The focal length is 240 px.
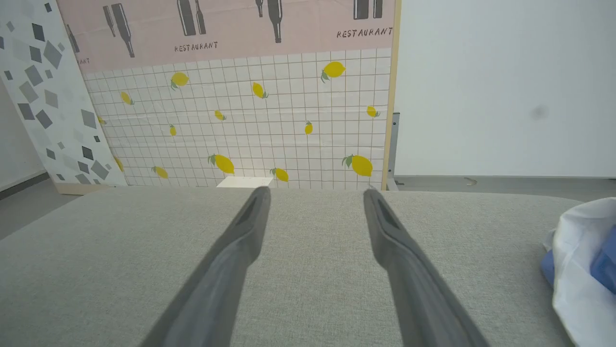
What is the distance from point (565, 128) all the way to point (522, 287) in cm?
110.4

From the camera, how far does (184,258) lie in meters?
0.30

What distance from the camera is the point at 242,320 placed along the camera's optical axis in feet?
0.71

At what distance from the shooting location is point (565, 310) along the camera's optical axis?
0.18 m

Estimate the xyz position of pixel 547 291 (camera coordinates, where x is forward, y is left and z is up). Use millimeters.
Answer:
(223, -237, -118)

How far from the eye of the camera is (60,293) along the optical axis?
0.26 metres

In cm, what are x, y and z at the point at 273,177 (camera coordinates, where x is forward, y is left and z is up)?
(103.3, 15.0, -2.2)

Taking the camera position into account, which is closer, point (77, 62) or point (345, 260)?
point (345, 260)

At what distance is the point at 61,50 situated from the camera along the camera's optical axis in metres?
0.94

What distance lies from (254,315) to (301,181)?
2.626 feet

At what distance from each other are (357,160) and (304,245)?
2.208ft

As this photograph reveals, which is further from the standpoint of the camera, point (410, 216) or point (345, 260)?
point (410, 216)

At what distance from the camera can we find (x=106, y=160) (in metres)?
1.16

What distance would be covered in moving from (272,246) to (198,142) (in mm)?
866

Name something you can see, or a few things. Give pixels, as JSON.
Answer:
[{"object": "garment", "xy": [577, 260]}]

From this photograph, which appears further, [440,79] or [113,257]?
[440,79]

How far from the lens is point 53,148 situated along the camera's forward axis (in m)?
1.20

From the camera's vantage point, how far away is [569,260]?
0.20 meters
